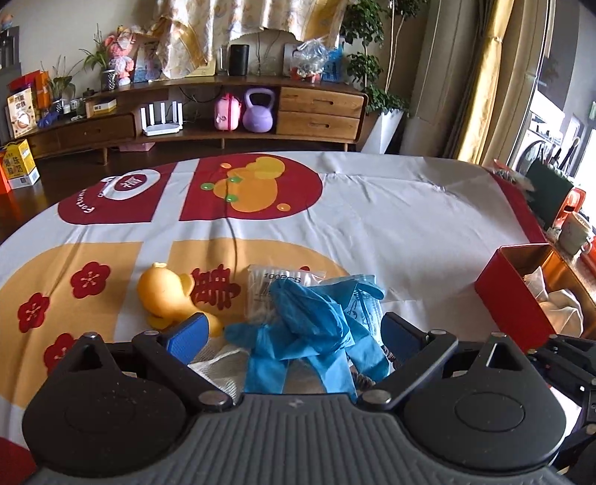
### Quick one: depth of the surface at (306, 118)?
149.3 centimeters.

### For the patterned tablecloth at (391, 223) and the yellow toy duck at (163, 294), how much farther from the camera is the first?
17.8 centimeters.

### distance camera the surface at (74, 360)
6.2 centimeters.

